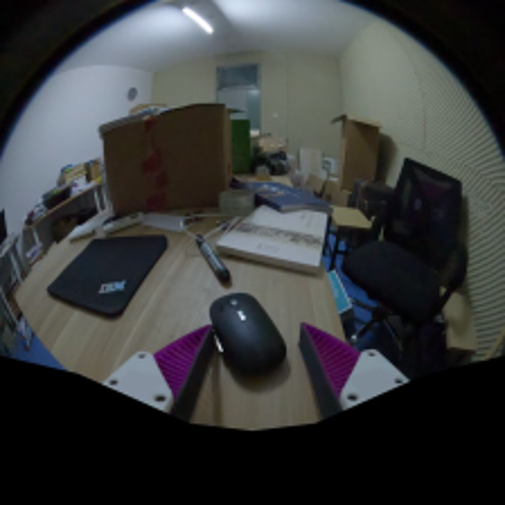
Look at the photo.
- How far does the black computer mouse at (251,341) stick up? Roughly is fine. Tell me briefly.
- Its top is 4 cm up.
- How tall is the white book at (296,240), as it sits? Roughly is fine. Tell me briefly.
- I'd say 2 cm.
